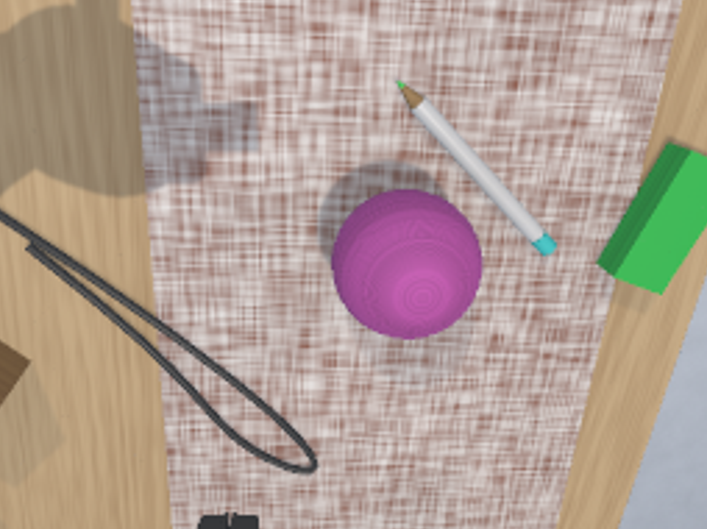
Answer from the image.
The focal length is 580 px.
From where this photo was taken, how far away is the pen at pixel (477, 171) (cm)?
That's 27.4 centimeters.
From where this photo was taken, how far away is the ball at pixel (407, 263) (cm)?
That's 22.9 centimeters.
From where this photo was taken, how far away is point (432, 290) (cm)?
That's 23.2 centimeters.
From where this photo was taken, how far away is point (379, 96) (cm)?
That's 26.3 centimeters.
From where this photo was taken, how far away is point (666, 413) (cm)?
That's 136.9 centimeters.
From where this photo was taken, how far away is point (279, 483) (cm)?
That's 35.0 centimeters.
